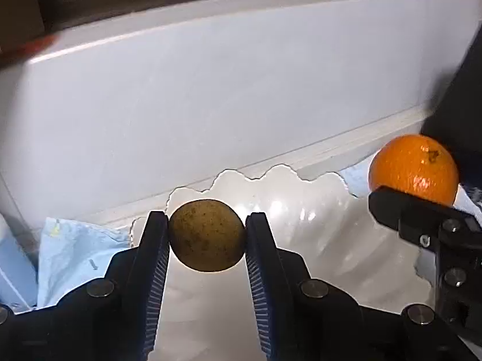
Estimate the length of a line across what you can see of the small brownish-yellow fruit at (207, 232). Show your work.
Real size ≈ 2.5 cm
Edge pixels: (207, 199), (207, 272)
Apparent size = 272 − 199 = 73 px
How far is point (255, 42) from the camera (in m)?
0.362
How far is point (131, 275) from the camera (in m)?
0.083
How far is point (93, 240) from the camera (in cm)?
37.4
